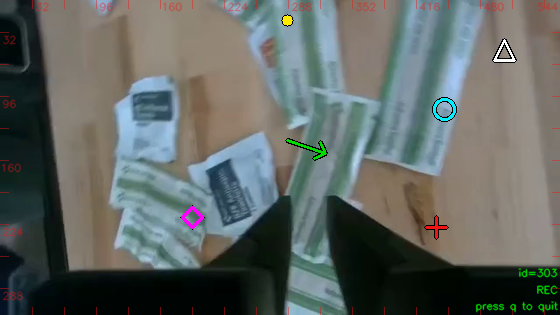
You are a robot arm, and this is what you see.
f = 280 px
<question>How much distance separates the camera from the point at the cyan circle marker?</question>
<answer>13.2 centimetres.</answer>
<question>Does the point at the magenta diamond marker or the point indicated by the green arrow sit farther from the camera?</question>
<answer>The point at the magenta diamond marker.</answer>
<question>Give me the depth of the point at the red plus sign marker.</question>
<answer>13.5 centimetres.</answer>
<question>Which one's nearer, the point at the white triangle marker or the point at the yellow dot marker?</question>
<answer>The point at the white triangle marker.</answer>
